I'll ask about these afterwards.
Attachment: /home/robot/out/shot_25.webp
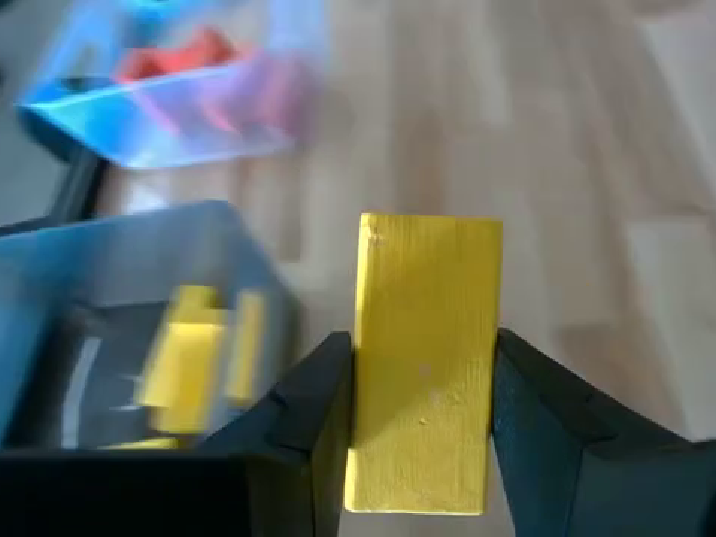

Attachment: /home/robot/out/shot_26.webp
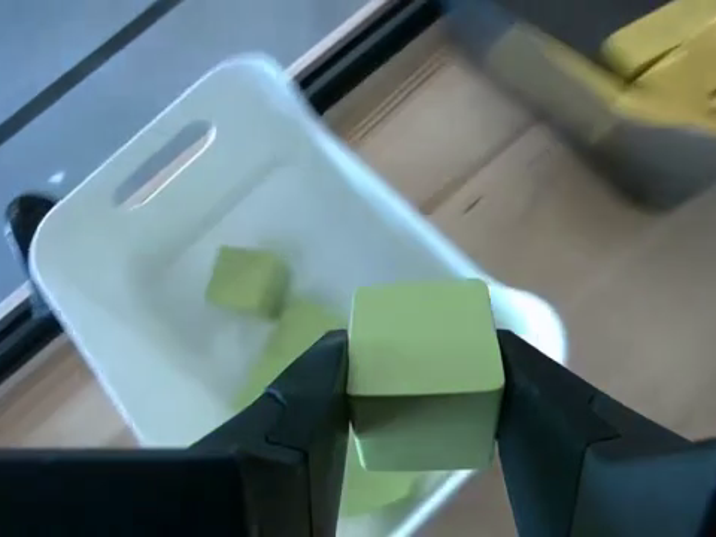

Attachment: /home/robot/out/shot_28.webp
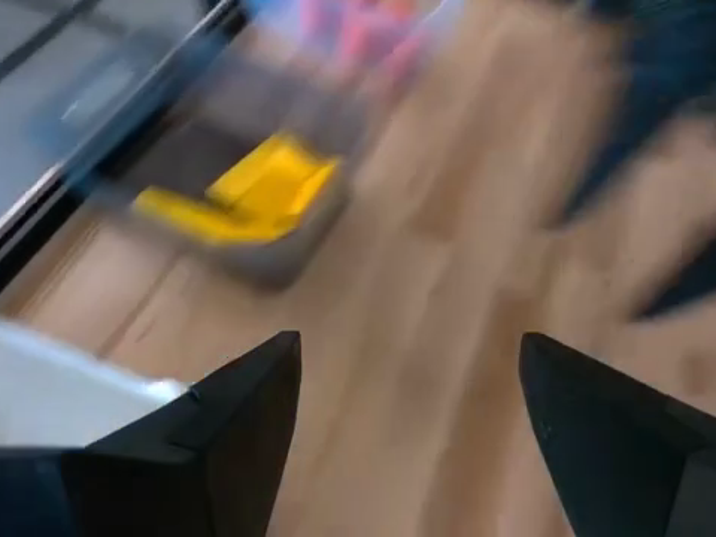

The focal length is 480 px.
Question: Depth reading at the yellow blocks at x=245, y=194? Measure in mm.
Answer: about 358 millimeters

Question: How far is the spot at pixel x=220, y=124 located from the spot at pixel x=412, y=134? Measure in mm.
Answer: about 166 millimeters

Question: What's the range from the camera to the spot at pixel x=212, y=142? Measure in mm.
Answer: about 408 millimeters

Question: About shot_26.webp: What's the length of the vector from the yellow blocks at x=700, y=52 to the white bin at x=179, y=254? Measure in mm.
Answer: about 293 millimeters

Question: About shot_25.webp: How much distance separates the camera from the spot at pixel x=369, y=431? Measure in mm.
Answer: about 93 millimeters

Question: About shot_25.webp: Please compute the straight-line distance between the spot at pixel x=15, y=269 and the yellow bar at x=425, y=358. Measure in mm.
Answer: about 295 millimeters

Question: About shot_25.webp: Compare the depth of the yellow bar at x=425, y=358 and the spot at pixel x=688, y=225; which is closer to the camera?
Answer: the yellow bar at x=425, y=358

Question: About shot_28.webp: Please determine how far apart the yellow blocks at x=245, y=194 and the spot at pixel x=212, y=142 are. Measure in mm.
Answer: about 81 millimeters

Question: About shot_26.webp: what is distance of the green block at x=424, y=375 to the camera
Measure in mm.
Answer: about 87 millimeters

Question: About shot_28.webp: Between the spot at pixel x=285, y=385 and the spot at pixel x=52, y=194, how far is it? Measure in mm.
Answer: about 353 millimeters

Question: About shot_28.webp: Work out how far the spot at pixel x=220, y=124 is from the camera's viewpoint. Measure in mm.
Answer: about 418 millimeters

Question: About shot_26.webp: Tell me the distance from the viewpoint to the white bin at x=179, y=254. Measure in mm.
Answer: about 282 millimeters

